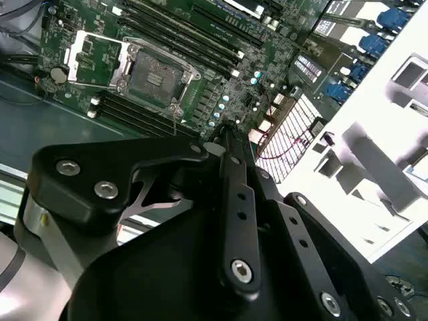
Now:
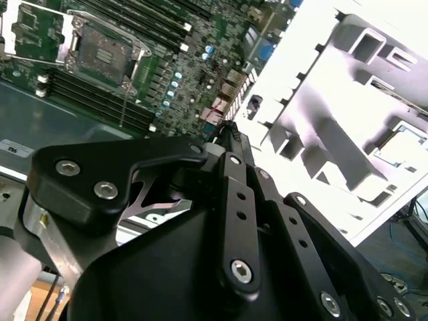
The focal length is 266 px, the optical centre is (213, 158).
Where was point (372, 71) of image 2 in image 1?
[410, 94]
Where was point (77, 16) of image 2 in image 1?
[132, 43]
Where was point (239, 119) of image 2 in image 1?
[310, 152]
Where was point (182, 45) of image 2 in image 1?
[234, 71]
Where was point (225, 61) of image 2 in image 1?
[272, 85]
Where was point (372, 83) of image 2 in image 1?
[411, 106]
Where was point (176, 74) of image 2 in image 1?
[224, 97]
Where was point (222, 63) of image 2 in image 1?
[268, 86]
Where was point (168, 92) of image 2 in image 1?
[215, 113]
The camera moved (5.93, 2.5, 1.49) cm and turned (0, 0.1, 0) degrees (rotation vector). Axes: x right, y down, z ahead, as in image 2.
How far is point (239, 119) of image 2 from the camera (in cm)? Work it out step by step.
Same point in image 1: (310, 152)
Lens distortion: small
Without the rotation = (310, 152) rotated by (0, -0.1, 0) degrees = (309, 152)
Parallax in x = 309 - 239 = 70 px
Pixels from centre = 309 - 213 = 96 px
Depth = (focal length * move right - pixels from centre * move ahead) / parallax = (266 * 5.93 - 96 * 1.49) / 70 = (1577.38 - 143.04) / 70 = 1434.34 / 70 = 20.5 cm
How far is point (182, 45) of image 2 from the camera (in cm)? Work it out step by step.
Same point in image 1: (234, 71)
Lens distortion: small
Without the rotation = (234, 71) rotated by (0, -0.1, 0) degrees = (234, 71)
Parallax in x = 234 - 182 = 52 px
Pixels from centre = 234 - 213 = 21 px
Depth = (focal length * move right - pixels from centre * move ahead) / parallax = (266 * 5.93 - 21 * 1.49) / 52 = (1577.38 - 31.29) / 52 = 1546.09 / 52 = 29.7 cm
